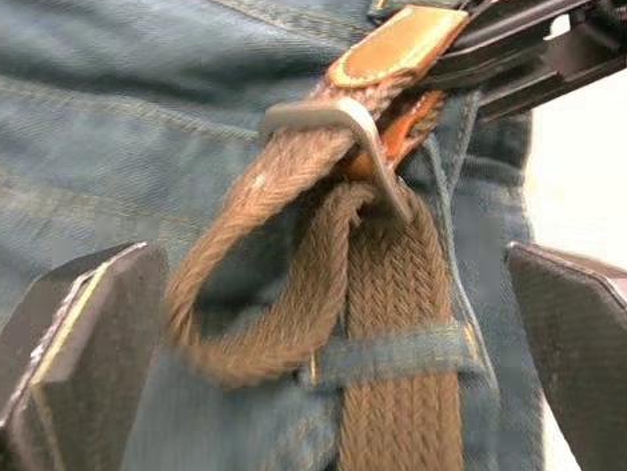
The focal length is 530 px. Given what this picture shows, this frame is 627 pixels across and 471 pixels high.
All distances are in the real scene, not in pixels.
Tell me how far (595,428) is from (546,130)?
18.2 centimetres

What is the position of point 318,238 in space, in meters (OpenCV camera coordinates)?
(0.001, 0.001, 0.154)

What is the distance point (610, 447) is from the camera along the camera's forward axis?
69mm

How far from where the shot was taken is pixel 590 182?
22.4cm

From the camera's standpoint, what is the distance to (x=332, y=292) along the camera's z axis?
0.151 metres

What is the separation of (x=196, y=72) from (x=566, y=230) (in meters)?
0.158

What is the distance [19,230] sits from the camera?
0.522ft

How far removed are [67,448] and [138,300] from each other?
0.025 metres

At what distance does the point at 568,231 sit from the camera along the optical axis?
21.4cm

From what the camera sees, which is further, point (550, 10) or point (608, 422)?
point (550, 10)

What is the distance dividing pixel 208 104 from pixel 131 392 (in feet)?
0.438

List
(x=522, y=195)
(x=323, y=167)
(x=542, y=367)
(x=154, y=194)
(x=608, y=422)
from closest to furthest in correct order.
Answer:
(x=608, y=422)
(x=542, y=367)
(x=323, y=167)
(x=154, y=194)
(x=522, y=195)

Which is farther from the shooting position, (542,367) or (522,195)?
(522,195)

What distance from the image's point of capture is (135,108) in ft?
0.591

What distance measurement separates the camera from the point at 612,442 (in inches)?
2.69

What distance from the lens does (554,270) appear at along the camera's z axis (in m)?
0.082

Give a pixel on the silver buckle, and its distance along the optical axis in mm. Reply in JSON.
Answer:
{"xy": [342, 111], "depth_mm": 138}

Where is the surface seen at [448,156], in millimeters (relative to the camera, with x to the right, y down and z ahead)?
(45, -26, 177)
